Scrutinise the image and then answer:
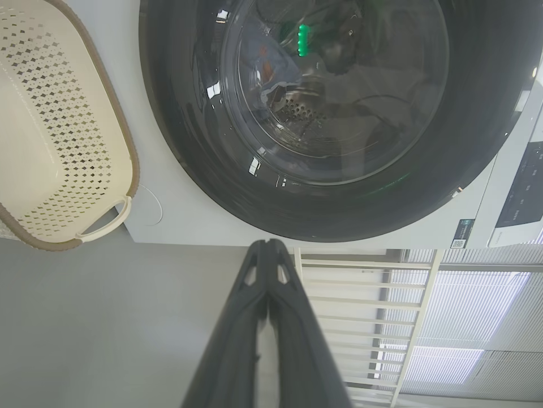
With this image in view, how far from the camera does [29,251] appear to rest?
40.5 centimetres

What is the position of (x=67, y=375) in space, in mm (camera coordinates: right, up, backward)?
(-346, -291, -460)

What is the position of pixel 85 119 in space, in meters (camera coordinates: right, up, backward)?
(-0.284, 0.129, -0.415)

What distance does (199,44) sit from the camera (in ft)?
1.079

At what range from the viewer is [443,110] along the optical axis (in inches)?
13.25

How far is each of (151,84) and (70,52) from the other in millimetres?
126

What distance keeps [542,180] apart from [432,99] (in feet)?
0.689

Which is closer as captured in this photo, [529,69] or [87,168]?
[529,69]

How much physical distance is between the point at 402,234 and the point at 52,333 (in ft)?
1.938

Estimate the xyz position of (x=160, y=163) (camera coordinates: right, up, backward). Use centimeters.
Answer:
(-18.5, 6.7, -46.4)

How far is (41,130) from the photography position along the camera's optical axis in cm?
42.0

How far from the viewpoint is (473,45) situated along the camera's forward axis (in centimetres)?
28.6

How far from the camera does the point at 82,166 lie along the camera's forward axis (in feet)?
1.464

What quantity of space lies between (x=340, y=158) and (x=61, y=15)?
0.401 metres

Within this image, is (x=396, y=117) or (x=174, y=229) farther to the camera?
(x=174, y=229)

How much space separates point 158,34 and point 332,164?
283mm

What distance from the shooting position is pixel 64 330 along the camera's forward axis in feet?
1.503

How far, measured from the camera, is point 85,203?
420mm

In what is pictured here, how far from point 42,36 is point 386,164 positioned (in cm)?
48.3

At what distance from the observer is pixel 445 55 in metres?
0.310

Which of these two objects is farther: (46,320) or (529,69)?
(46,320)
